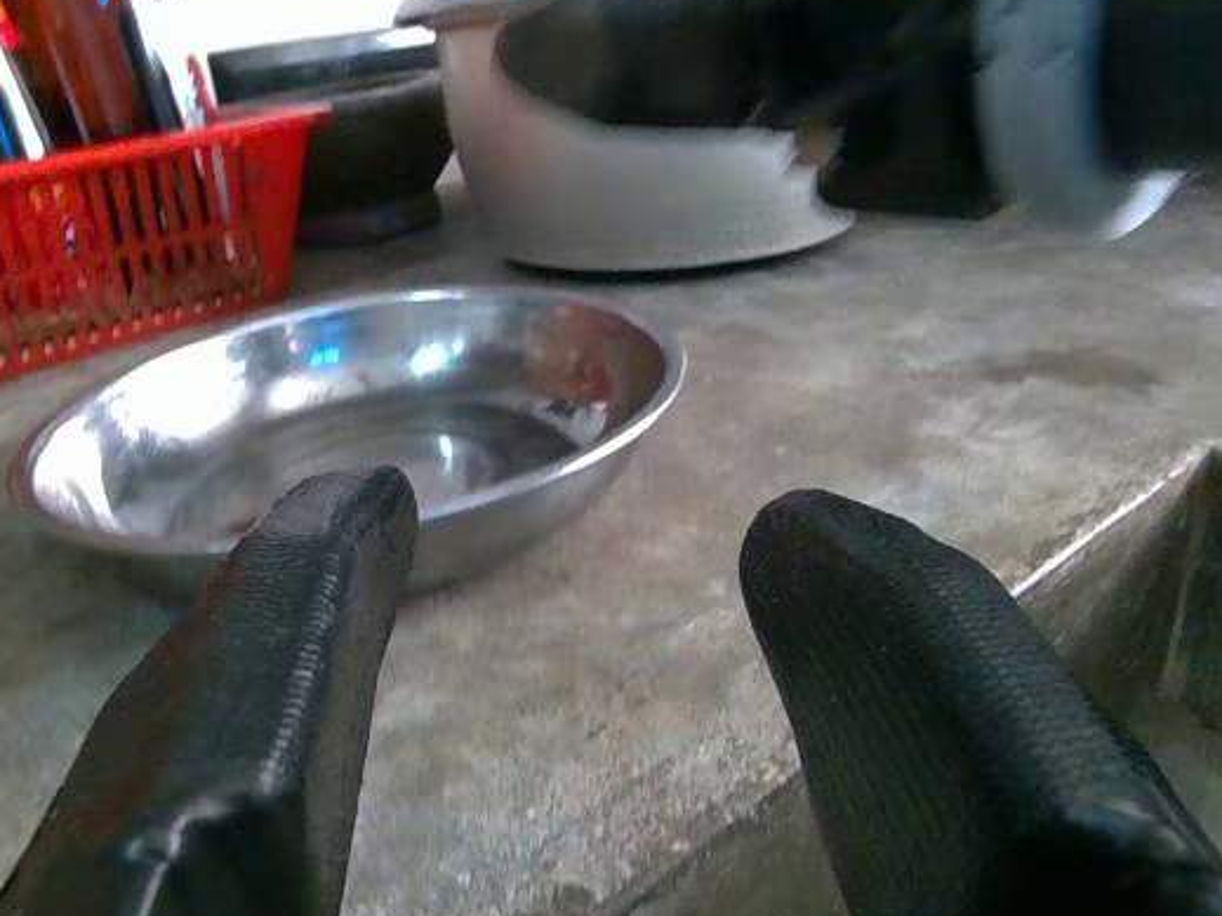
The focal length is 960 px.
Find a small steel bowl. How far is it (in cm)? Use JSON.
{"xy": [512, 401], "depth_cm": 28.0}
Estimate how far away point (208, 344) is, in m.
0.290
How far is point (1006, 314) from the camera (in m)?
0.323
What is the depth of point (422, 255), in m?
0.507
